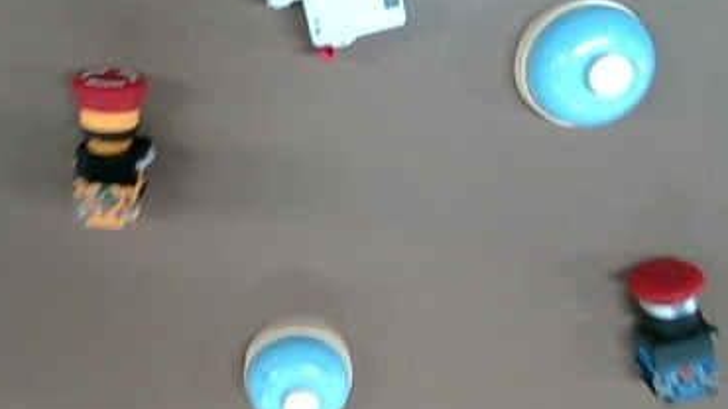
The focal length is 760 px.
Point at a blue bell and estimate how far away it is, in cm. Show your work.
Pixel: (298, 376)
Endpoints: (244, 379), (353, 379)
Apparent span = 353 - 244 = 109 px
Actual span: about 6.1 cm
Depth = focal length * actual span / apparent span = 760 * 6.1 / 109 = 42.5 cm
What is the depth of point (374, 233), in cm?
42.5
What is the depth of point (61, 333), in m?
0.452
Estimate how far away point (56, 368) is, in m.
0.461
